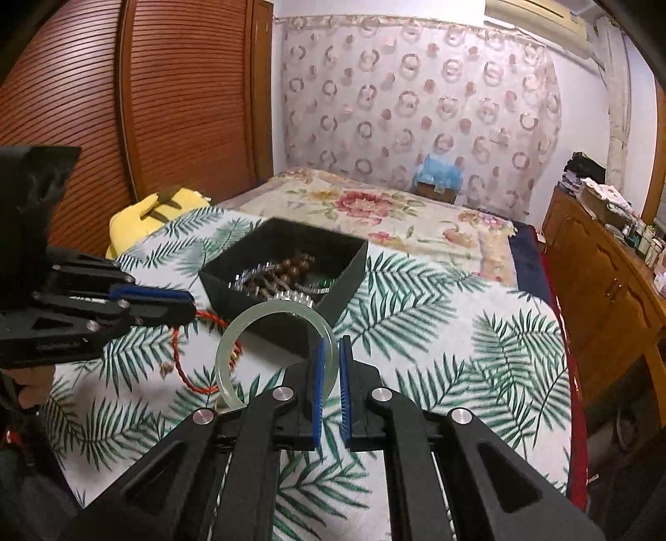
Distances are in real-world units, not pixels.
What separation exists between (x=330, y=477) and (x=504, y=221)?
1.44 meters

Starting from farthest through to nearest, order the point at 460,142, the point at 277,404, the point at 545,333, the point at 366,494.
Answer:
the point at 460,142, the point at 545,333, the point at 366,494, the point at 277,404

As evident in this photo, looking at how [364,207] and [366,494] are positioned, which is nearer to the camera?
[366,494]

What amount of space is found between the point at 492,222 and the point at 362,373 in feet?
4.45

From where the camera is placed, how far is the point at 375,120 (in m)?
1.73

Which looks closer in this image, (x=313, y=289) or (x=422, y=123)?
(x=313, y=289)

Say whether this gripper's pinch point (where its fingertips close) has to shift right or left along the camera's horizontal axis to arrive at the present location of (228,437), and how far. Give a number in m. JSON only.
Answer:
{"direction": "left", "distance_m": 0.033}

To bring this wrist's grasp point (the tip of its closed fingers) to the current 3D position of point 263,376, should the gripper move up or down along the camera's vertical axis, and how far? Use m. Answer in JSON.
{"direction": "down", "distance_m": 0.046}

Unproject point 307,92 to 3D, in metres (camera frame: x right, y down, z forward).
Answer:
(-0.207, -1.608, 1.747)

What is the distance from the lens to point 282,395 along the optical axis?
7.7 cm

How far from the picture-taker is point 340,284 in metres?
0.23

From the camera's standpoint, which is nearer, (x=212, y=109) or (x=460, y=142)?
(x=212, y=109)

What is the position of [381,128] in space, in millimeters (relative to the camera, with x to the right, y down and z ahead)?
(396, -1211, 1758)

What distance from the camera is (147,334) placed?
231 millimetres

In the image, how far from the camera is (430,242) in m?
0.95

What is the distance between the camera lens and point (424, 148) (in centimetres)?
172.9

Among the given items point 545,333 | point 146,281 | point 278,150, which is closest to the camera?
point 545,333

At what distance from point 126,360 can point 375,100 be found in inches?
84.31

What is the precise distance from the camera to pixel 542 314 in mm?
254

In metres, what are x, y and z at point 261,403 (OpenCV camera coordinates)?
(-0.022, 0.039, 0.072)

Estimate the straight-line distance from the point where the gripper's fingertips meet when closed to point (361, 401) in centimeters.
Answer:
5.2

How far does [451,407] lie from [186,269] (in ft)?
1.18

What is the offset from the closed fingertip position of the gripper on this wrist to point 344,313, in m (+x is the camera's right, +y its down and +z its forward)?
(0.012, -0.003, 0.137)

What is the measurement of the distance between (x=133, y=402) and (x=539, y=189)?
7.834 feet

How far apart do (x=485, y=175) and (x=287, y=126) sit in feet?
5.75

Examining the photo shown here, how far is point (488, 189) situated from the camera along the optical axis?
164.7 centimetres

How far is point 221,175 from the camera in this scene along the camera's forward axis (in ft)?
3.69
